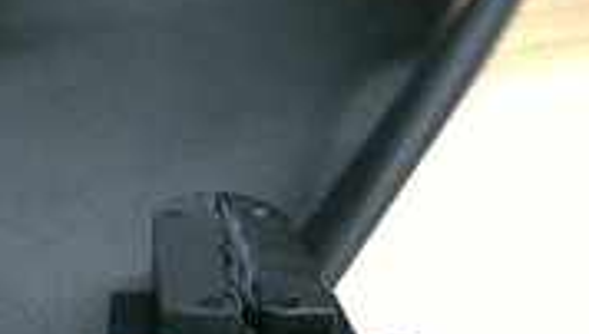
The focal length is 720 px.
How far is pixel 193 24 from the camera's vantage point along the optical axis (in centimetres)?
17.1

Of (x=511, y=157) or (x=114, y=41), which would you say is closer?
(x=114, y=41)

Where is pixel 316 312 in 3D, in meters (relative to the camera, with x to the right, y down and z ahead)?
(0.002, 0.017, 0.083)

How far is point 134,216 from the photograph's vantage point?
147mm

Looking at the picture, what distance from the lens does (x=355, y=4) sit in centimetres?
19.3

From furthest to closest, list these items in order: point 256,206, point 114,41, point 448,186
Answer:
point 448,186 → point 114,41 → point 256,206

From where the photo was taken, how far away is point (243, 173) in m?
0.165

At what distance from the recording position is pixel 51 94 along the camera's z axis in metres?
0.145

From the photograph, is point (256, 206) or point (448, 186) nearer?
point (256, 206)

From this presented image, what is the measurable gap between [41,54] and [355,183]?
75 mm

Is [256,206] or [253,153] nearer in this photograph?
[256,206]

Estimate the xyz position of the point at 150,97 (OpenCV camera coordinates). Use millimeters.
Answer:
(-32, -16, 160)

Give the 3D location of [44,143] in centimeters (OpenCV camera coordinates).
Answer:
(-5.0, -0.5, 14.0)

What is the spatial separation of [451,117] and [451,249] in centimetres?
3.5

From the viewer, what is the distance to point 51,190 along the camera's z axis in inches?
5.40

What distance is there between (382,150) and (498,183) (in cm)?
3.7

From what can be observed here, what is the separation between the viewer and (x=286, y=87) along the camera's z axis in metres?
0.177

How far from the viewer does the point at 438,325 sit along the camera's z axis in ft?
0.552

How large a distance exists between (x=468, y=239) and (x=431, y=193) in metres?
0.014

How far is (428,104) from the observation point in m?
0.173

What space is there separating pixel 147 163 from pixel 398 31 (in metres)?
0.079

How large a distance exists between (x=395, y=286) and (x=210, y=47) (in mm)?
69

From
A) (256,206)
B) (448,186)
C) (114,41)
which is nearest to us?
(256,206)
